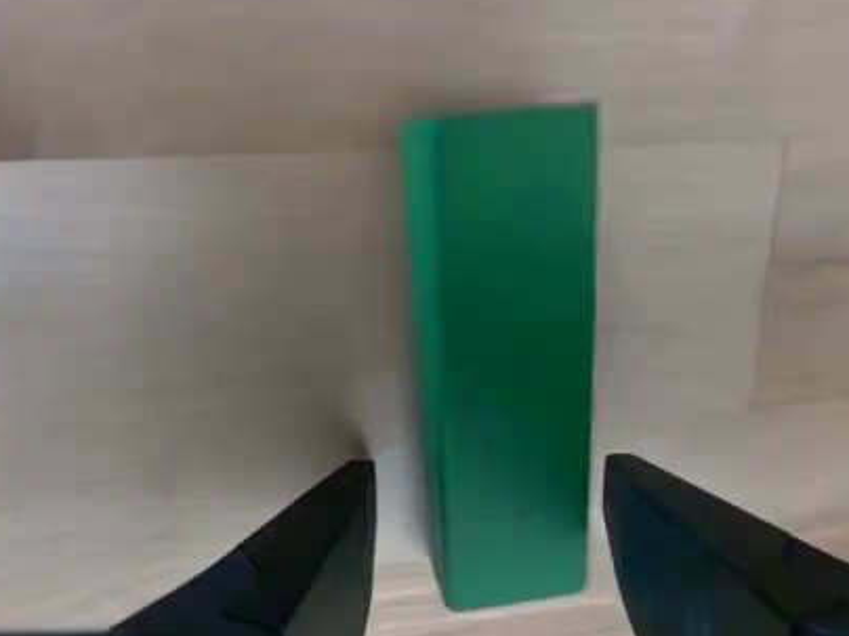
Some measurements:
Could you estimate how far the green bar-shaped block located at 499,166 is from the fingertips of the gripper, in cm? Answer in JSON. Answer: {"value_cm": 5.0}
